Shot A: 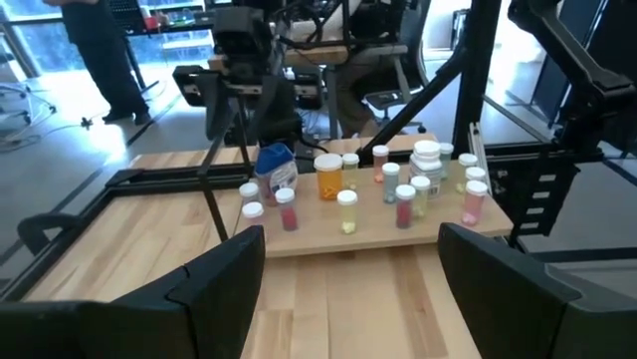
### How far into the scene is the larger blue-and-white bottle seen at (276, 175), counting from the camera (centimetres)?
49.6 centimeters.

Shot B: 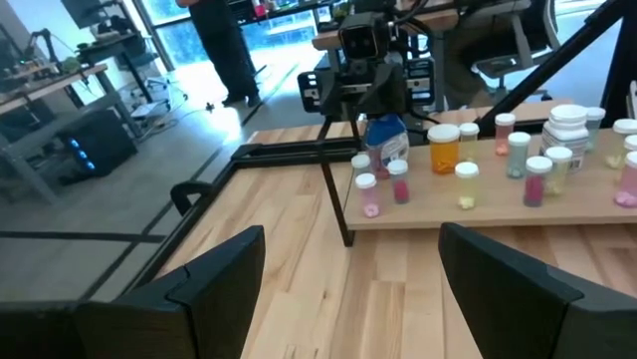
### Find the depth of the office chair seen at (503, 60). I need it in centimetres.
188.4 centimeters.

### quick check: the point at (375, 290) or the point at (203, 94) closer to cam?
The point at (375, 290).

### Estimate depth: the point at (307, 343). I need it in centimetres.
37.8 centimeters.

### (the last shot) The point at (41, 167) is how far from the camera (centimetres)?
293.0 centimeters.

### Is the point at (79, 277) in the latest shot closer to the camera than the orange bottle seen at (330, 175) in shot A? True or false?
False.

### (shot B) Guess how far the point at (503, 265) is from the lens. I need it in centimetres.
7.4 centimeters.

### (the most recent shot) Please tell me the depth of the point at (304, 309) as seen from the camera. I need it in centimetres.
41.7 centimeters.

